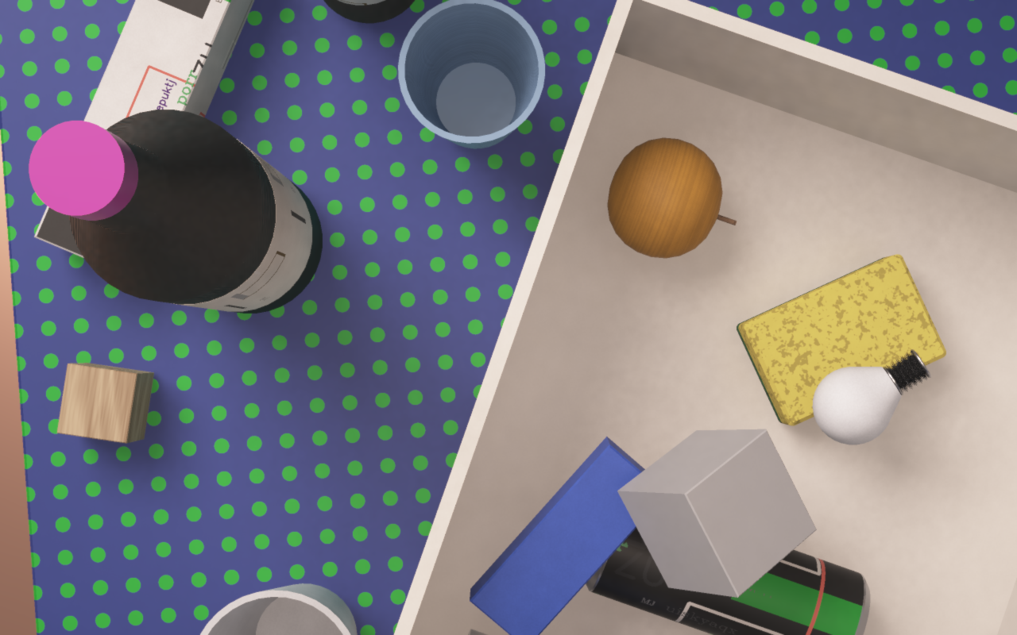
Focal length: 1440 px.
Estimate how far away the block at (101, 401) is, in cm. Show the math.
Real size: about 4.3 cm
Endpoints: (63, 396), (148, 409)
Size in the image = sqrt((148 - 63)^2 + (409 - 396)^2) = 86 px
Depth = focal length * real size / size in the image = 1440 * 4.3 / 86 = 72.0 cm
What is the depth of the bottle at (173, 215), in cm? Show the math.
Real size: about 7.5 cm
Endpoints: (161, 302), (189, 112)
Size in the image = sqrt((189 - 161)^2 + (302 - 112)^2) = 192 px
Depth = focal length * real size / size in the image = 1440 * 7.5 / 192 = 56.2 cm
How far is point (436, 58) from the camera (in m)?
0.715
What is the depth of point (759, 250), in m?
0.748
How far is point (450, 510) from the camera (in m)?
0.628
